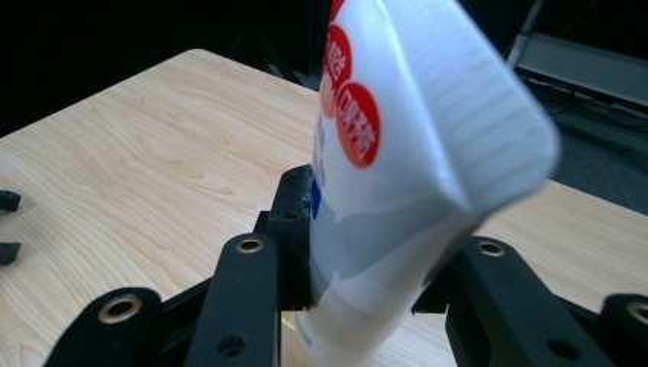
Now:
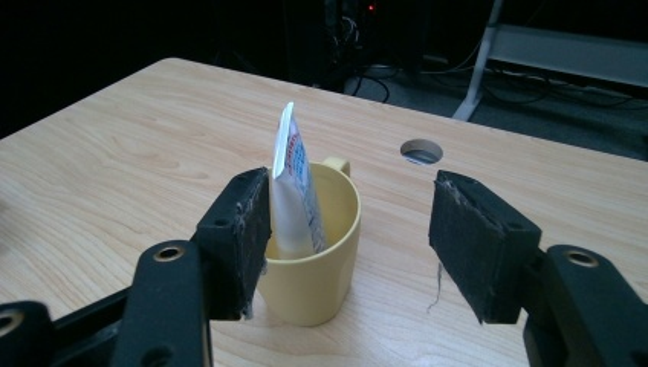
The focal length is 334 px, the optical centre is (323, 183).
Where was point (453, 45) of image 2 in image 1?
hidden
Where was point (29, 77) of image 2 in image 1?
[52, 48]
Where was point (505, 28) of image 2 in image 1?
[537, 37]
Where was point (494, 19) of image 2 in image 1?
[528, 26]
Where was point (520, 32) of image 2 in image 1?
[553, 44]
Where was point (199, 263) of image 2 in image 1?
on the gripper
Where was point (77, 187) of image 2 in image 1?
[102, 189]
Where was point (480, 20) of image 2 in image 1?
[515, 26]
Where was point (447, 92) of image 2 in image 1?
hidden
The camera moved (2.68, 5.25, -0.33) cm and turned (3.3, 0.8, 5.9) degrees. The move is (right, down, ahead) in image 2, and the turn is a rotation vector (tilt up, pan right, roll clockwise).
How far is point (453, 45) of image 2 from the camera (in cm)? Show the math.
Match in image 1: hidden, so can't triangulate
Depth ≈ 182.7 cm
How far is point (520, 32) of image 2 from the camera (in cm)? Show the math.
Match in image 1: (553, 44)
Lens distortion: small
With the camera's turn undone = (553, 44) rotated by (-3.3, -0.8, -5.9) degrees = (527, 45)
Disparity in y = 45 - 32 = 13 px
Pixels from centre = 45 - 183 = -138 px
Depth = (focal length × move down - pixels from centre × move ahead) / disparity = (334 × 5.25 - (-138) × (-0.33)) / 13 = (1753.5 - 45.54) / 13 = 1707.96 / 13 = 131.4 cm
